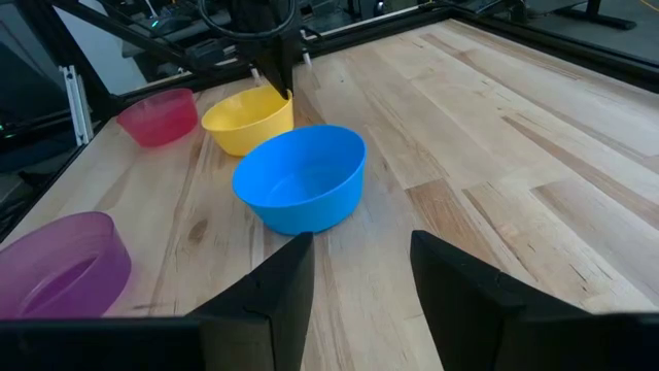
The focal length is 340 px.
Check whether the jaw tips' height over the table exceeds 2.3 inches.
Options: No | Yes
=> Yes
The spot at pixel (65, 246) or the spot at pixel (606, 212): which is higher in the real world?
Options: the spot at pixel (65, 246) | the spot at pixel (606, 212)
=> the spot at pixel (65, 246)
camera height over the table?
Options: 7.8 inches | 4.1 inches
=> 7.8 inches
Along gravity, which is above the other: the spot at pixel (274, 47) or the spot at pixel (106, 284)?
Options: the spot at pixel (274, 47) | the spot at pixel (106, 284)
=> the spot at pixel (274, 47)
